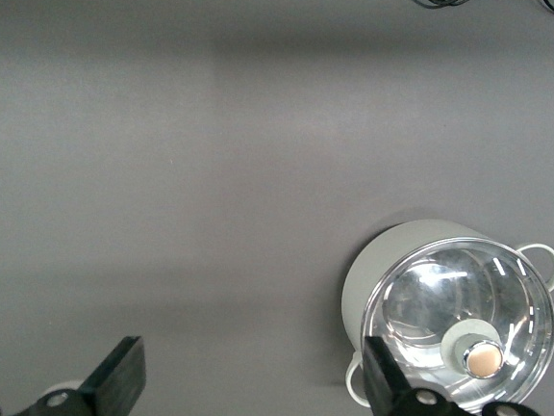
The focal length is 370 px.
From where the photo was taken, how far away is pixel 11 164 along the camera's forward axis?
1.782 ft

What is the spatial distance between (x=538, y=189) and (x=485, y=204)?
83 millimetres

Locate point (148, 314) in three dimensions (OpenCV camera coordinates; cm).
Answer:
(-20.2, 16.8, 57.6)

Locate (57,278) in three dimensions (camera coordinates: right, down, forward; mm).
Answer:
(-341, 110, 565)

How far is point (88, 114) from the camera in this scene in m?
0.538

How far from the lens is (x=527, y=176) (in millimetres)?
567

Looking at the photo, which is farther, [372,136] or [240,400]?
[240,400]

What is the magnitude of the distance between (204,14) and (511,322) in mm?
608

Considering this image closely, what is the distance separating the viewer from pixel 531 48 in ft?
1.793

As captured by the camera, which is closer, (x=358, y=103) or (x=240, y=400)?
(x=358, y=103)

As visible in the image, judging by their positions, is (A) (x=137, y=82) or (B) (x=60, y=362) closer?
(A) (x=137, y=82)

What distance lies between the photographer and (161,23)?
1.730 feet

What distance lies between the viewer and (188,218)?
0.560 meters

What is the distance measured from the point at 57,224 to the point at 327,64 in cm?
46.8

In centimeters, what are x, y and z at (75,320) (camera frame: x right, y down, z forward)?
(-31.8, 17.7, 57.3)

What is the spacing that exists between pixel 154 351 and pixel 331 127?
0.445m

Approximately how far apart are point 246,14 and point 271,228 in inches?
12.13

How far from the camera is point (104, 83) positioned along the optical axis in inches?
21.03

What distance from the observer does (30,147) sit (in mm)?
541

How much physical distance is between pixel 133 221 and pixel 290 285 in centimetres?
26.0

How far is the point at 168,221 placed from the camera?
1.837 ft
